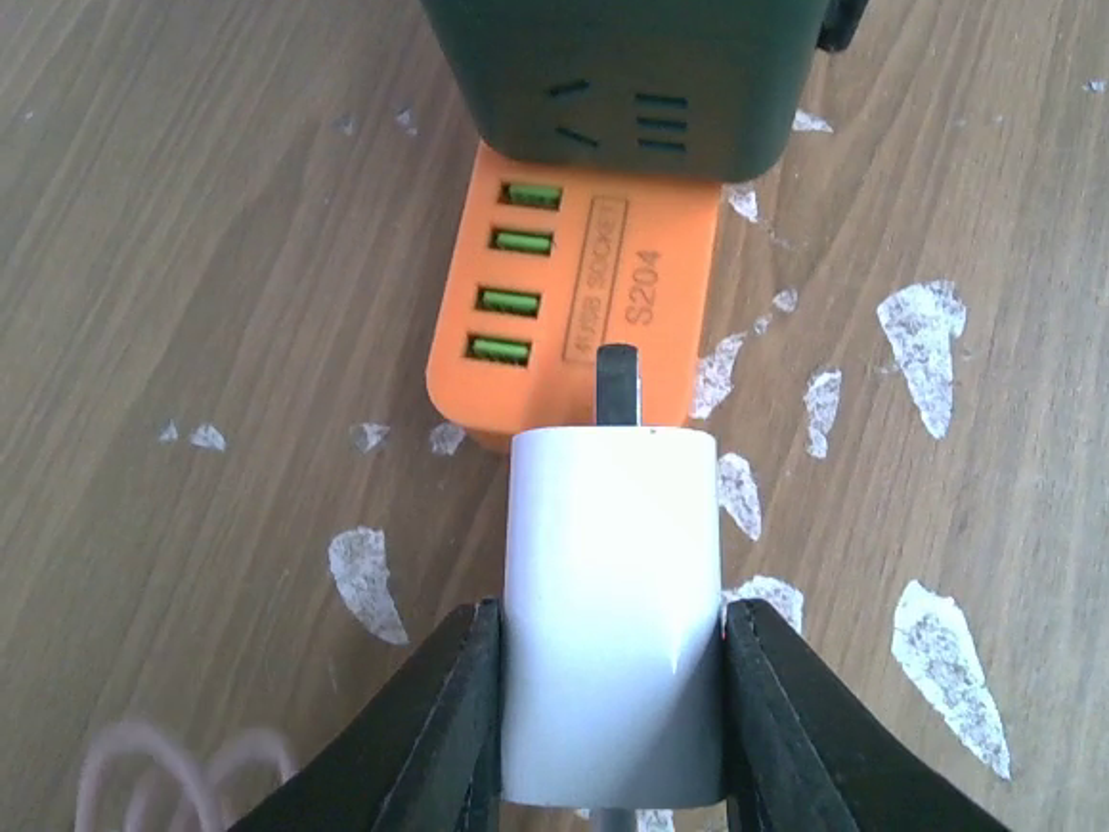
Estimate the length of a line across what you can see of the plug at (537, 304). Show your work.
True span ≈ 4.9 cm
Opposite edges: (443, 289), (700, 332)
Apparent span = √((700 - 443)² + (332 - 289)²) = 261 px
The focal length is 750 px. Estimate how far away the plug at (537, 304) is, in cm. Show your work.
Distance from the camera = focal length · true span / apparent span = 750 · 4.9 / 261 = 14.1 cm
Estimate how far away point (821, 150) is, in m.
0.17
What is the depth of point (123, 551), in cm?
16.9
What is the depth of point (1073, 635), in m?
0.14
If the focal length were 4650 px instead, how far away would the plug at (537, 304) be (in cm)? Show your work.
Distance from the camera = focal length · true span / apparent span = 4650 · 4.9 / 261 = 87.3 cm
